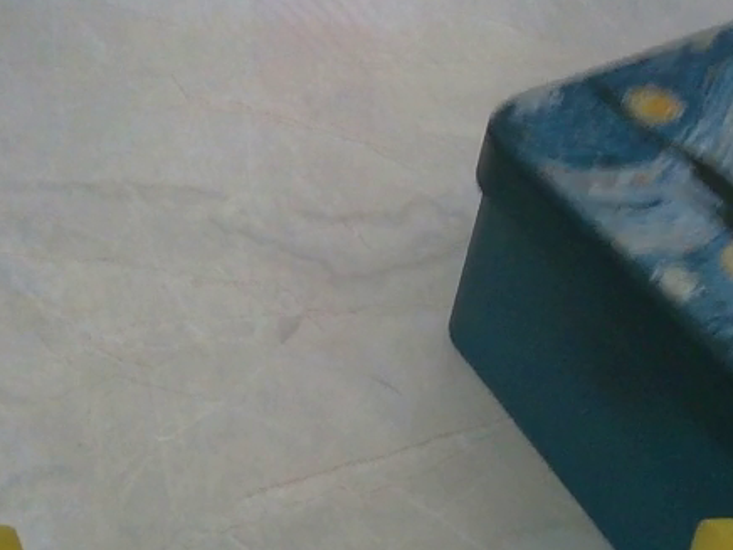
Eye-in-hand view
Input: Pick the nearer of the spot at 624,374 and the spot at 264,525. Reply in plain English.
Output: The spot at 624,374 is closer to the camera.
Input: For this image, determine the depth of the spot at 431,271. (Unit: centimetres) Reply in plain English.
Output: It's 21.6 cm away.
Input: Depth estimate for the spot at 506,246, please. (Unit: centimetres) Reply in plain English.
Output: Roughly 15.1 cm from the viewpoint.
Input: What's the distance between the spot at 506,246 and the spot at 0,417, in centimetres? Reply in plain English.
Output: My estimate is 14.0 cm.
